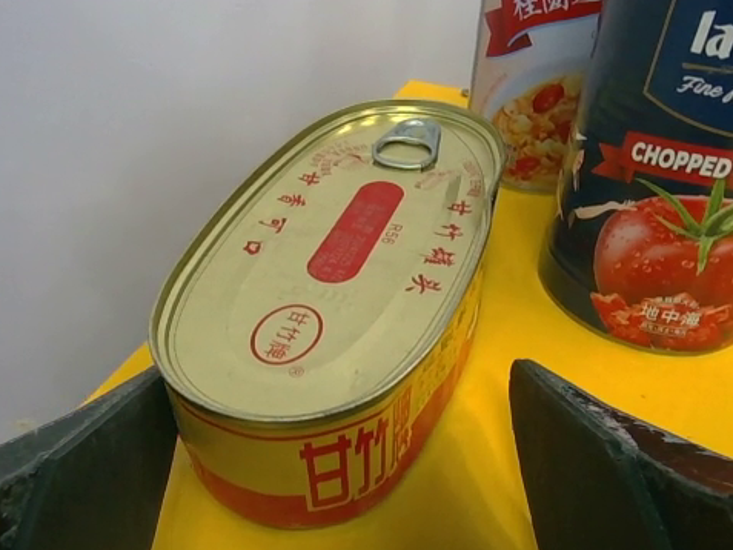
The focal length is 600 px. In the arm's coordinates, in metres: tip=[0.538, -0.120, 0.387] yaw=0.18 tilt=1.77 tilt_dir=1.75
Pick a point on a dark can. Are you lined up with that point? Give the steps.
Dark can: pixel (696, 189)
Spot straight below the gripper: (342, 372)
Gap right in the image ≈ 0.089 m
Gap up in the image ≈ 0.027 m
Image right, in the arm's axes = (cos(yaw), sin(yaw)) = (cos(0.18), sin(0.18)) = (0.984, 0.179)
Image up, in the arm's axes = (-sin(yaw), cos(yaw)) = (-0.179, 0.984)
Move = gap right × image right + gap up × image up = 0.089 × (0.984, 0.179) + 0.027 × (-0.179, 0.984) = (0.083, 0.042) m
New position = tip + move = (0.538, -0.120) + (0.083, 0.042) = (0.621, -0.078) m
Length of the move = √(0.083² + 0.042²) = 0.093 m
Lined up (within 0.02 m)? 0.093 ≥ 0.02, so no
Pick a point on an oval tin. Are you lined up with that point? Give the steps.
Oval tin: pixel (314, 318)
Spot straight below the gripper: (342, 372)
Gap right in the image ≈ -0.006 m
Gap up in the image ≈ -0.002 m
Image right, in the arm's axes = (cos(yaw), sin(yaw)) = (cos(0.18), sin(0.18)) = (0.984, 0.179)
Image up, in the arm's axes = (-sin(yaw), cos(yaw)) = (-0.179, 0.984)
Move = gap right × image right + gap up × image up = -0.006 × (0.984, 0.179) + (-0.002) × (-0.179, 0.984) = (-0.006, -0.003) m
New position = tip + move = (0.538, -0.120) + (-0.006, -0.003) = (0.532, -0.123) m
Length of the move = √((-0.006)² + (-0.003)²) = 0.007 m
Lined up (within 0.02 m)? 0.007 < 0.02, so yes
